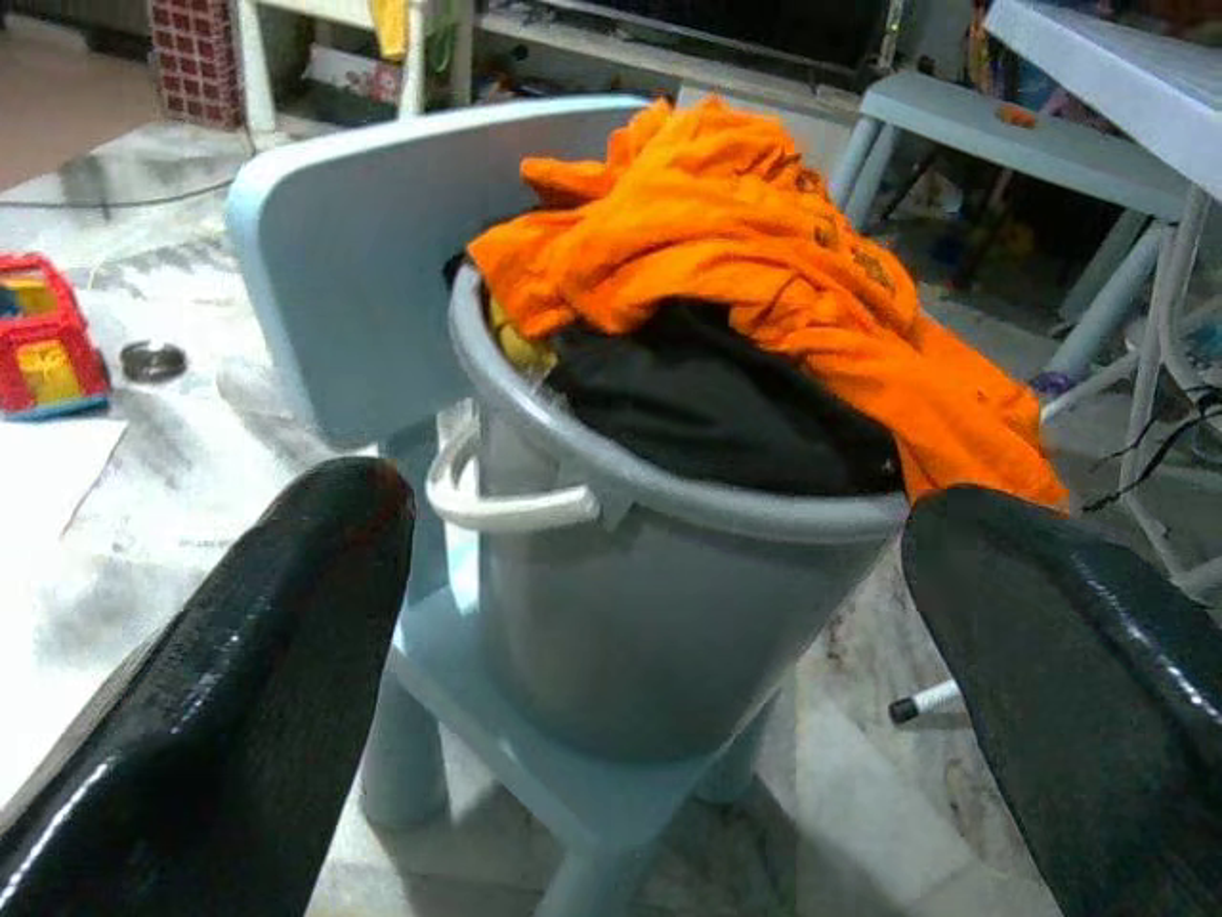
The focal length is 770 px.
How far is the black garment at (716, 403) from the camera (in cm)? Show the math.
Actual span ≈ 15.8 cm
Edge pixels: (582, 325), (869, 492)
Apparent span = √((869 - 582)² + (492 - 325)²) = 332 px
Depth = focal length × actual span / apparent span = 770 × 15.8 / 332 = 36.6 cm
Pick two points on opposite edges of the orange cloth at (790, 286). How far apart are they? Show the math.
Actual span ≈ 30.5 cm
Edge pixels: (524, 175), (1009, 378)
Apparent span = √((1009 - 524)² + (378 - 175)²) = 526 px
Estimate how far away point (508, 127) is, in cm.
48.1
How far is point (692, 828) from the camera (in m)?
0.823
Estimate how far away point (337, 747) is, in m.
0.077
